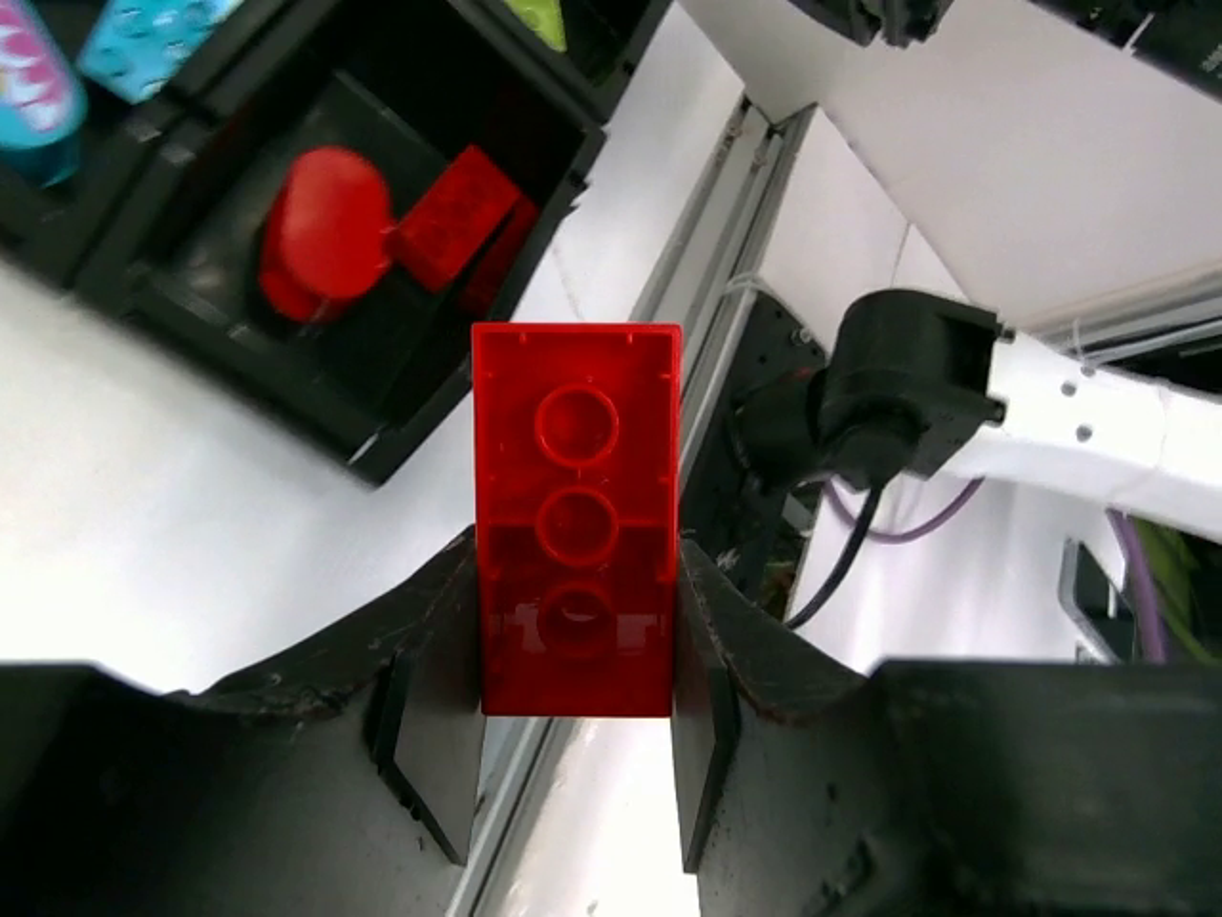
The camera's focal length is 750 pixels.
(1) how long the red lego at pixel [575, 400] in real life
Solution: 2.5 in
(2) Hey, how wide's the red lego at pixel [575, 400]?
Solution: 1.2 in
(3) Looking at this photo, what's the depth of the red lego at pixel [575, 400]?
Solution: 4.5 in
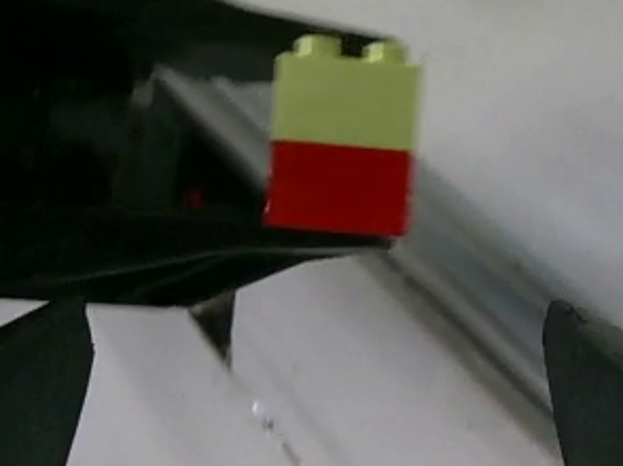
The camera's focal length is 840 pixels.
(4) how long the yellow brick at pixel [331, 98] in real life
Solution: 1.2 in
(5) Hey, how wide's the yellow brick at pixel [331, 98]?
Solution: 0.8 in
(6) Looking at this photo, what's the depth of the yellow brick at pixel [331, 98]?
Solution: 7.2 in
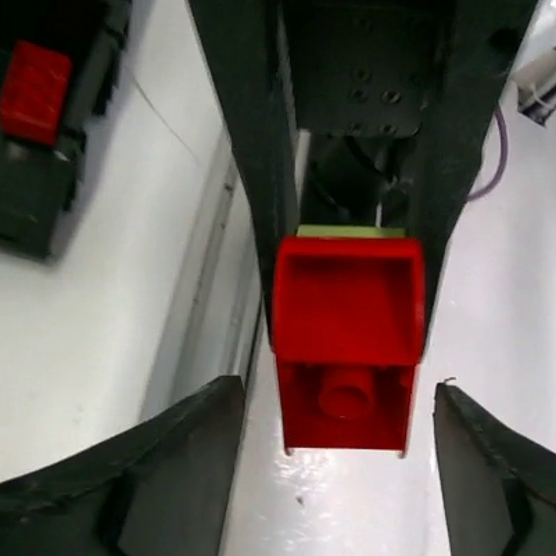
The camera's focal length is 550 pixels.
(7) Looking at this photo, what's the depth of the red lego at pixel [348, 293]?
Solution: 5.0 in
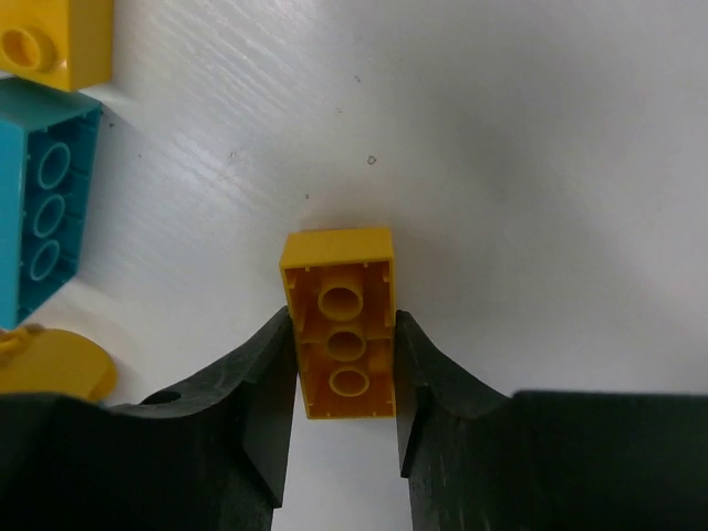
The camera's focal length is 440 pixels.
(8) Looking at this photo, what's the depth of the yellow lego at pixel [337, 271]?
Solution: 4.9 in
